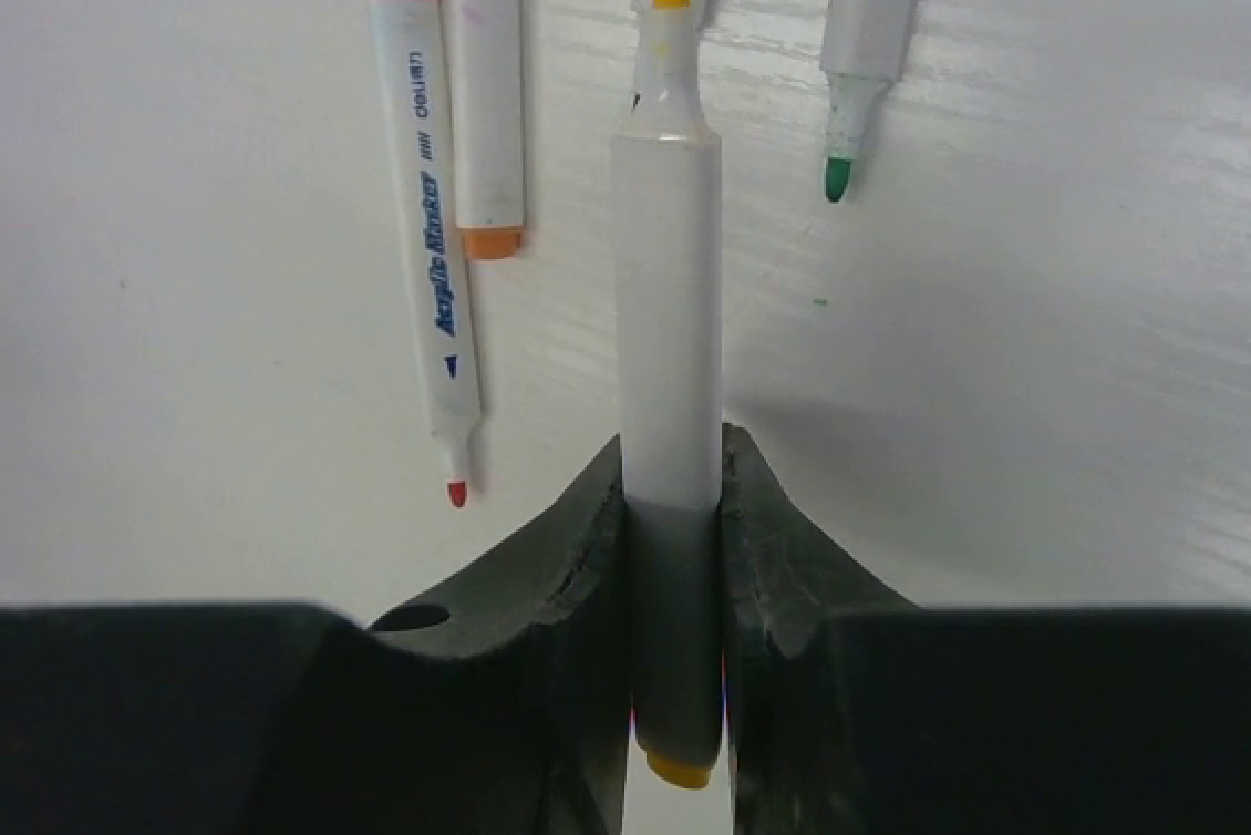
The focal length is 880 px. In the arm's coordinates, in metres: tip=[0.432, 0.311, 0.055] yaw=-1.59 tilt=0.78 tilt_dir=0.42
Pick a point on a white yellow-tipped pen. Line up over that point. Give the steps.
White yellow-tipped pen: at (667, 286)
Spot straight below the gripper: (722, 421)
Error right in the image ≈ 0.015 m, ignoring height (the point only appears left of the landing spot because of the viewpoint)
Error up in the image ≈ 0.033 m
Image right, in the arm's axes = (cos(yaw), sin(yaw)) = (cos(-1.59), sin(-1.59)) = (-0.019, -1.000)
Image up, in the arm's axes = (-sin(yaw), cos(yaw)) = (1.000, -0.019)
Move = error right * image right + error up * image up = 0.015 * (-0.019, -1.000) + 0.033 * (1.000, -0.019) = (0.033, -0.016) m
Goal = tip + move = (0.432, 0.311) + (0.033, -0.016) = (0.465, 0.295) m
Distance to move = sqrt(0.033^2 + (-0.016)^2) = 0.037 m
Lined up already (within 0.02 m)? 0.037 >= 0.02, so no
